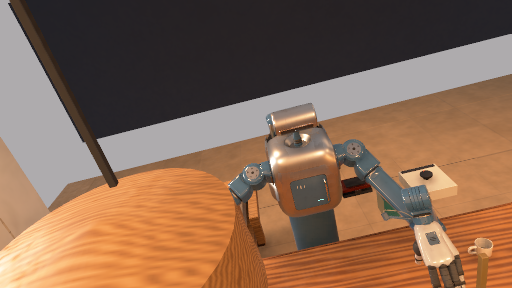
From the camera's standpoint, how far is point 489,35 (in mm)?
6588

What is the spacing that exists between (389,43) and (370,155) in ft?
18.66

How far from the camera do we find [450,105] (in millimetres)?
4687

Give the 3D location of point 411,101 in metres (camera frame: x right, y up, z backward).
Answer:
(2.334, 0.638, -5.085)

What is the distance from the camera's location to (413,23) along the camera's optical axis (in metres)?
6.41

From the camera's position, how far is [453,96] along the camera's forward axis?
489.8 cm

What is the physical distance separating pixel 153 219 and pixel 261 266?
0.26 m

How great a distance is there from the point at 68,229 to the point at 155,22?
20.052ft

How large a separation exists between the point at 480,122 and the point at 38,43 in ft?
15.52

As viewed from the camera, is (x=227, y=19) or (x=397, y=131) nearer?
(x=397, y=131)

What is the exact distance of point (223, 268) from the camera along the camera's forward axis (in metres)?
0.58

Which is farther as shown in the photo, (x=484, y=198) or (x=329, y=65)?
(x=329, y=65)

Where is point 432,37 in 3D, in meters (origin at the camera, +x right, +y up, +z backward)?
(3.410, 2.058, -6.545)

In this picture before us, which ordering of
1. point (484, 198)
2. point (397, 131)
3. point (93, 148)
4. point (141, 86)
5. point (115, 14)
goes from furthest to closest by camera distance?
point (141, 86)
point (115, 14)
point (397, 131)
point (484, 198)
point (93, 148)

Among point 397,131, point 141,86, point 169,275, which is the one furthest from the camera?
point 141,86

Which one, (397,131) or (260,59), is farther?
(260,59)

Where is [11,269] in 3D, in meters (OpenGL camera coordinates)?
(-0.481, -0.247, -0.666)

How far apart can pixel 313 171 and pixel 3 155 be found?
353.1 centimetres

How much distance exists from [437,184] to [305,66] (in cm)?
509.2

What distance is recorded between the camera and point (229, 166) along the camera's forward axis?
15.406ft

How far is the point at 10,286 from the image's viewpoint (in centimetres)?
61.9

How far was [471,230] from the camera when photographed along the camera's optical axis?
64.26 inches

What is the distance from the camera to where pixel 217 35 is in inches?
248.45
